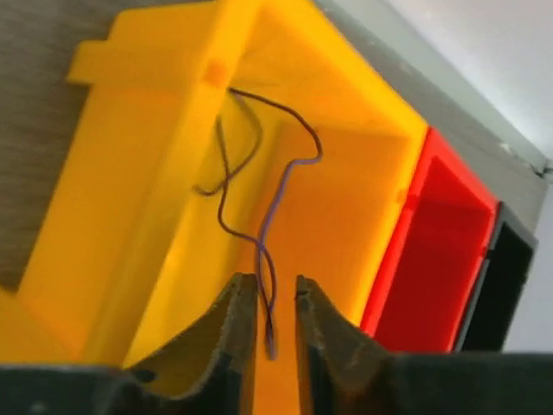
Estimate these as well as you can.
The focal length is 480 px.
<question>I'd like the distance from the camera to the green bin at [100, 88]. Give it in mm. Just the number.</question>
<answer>can't see any green bin</answer>
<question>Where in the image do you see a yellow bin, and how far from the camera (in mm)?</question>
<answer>[138, 236], 119 mm</answer>
